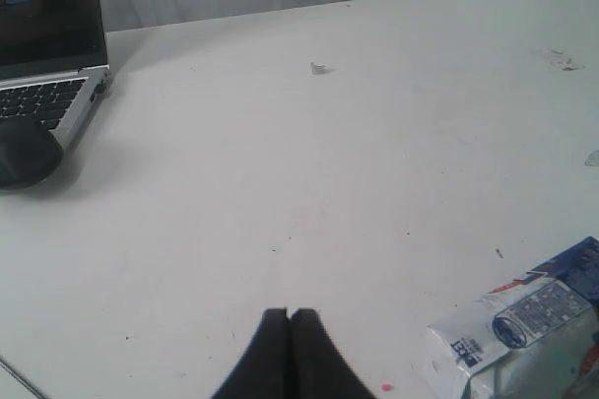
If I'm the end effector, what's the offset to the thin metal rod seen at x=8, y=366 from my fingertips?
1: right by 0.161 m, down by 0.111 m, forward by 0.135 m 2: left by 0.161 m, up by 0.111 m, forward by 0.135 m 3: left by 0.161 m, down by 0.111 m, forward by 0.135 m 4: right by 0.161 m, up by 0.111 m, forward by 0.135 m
3
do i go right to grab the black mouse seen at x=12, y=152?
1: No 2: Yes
1
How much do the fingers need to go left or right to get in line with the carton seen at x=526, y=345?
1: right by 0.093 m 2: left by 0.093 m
1
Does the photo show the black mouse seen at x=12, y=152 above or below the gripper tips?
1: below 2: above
2
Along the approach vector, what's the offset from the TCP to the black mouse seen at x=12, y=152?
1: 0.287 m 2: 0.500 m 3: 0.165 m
1
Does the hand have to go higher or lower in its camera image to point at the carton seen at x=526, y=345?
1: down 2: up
1
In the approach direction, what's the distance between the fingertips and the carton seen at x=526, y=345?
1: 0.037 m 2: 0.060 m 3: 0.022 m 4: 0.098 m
2
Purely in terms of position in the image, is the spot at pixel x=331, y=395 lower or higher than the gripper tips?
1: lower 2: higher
1
